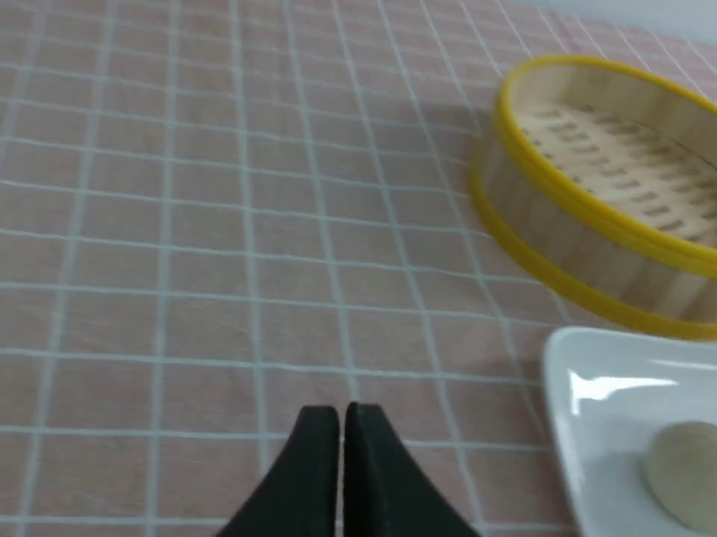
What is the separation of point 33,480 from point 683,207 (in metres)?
0.440

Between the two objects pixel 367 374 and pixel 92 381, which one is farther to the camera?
pixel 367 374

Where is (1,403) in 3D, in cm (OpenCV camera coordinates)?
(-15.3, 5.8, 28.1)

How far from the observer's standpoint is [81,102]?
0.435 m

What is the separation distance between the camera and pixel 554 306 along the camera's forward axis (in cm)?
42.0

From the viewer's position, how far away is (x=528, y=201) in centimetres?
42.5

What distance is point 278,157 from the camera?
0.451 m

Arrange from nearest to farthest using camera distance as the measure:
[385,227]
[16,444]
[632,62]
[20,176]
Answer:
[16,444] → [20,176] → [385,227] → [632,62]

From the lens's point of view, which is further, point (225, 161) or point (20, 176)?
point (225, 161)

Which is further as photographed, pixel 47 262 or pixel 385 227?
pixel 385 227

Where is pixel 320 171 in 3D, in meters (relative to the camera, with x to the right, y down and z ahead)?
(-0.026, -0.065, 0.453)

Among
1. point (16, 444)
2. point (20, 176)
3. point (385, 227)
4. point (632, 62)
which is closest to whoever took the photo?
point (16, 444)

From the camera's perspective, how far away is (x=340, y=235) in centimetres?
41.5

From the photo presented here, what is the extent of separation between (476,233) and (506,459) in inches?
6.59

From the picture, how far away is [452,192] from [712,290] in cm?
17.0

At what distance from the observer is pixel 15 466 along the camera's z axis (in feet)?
0.865

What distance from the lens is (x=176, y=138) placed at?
0.437 meters

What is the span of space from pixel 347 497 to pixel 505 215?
14.21 inches

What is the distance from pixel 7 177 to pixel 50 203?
1.21 inches

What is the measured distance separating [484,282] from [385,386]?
0.112 m

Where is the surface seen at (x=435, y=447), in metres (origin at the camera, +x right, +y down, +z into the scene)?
(0.036, 0.085, 0.324)

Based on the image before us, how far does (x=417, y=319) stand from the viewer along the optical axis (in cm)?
38.1

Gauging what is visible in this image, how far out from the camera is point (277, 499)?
0.083m
